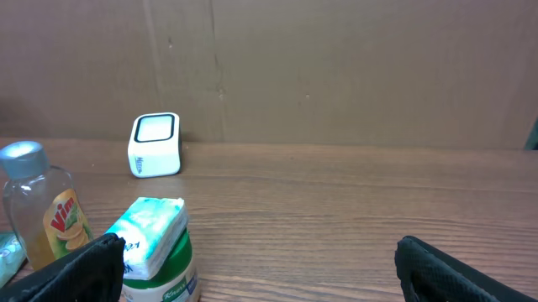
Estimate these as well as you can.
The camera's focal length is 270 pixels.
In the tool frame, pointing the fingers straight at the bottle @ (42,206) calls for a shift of 21 centimetres to the left and 8 centimetres down.
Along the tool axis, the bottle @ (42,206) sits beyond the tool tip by 13 centimetres.
